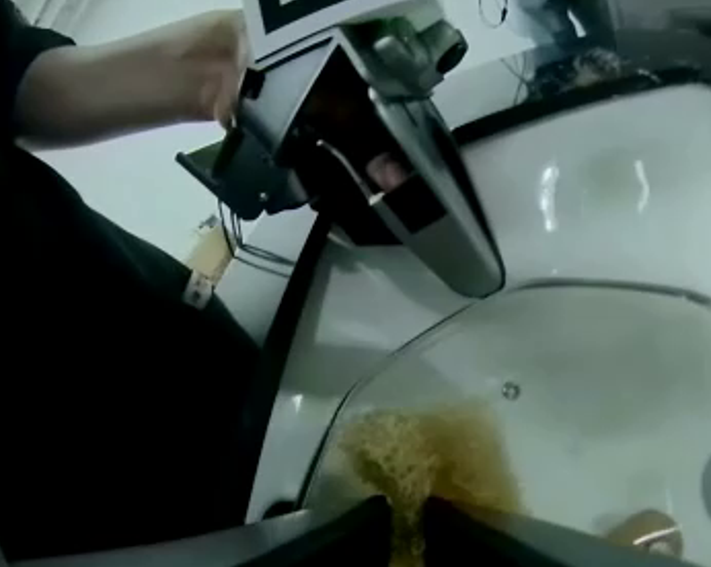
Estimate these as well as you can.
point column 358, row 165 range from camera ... 12.9 cm
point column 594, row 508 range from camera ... 10.6 cm
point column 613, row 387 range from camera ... 14.6 cm
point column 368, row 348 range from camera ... 18.0 cm
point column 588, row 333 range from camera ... 17.0 cm
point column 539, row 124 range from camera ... 18.9 cm
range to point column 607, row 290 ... 17.5 cm
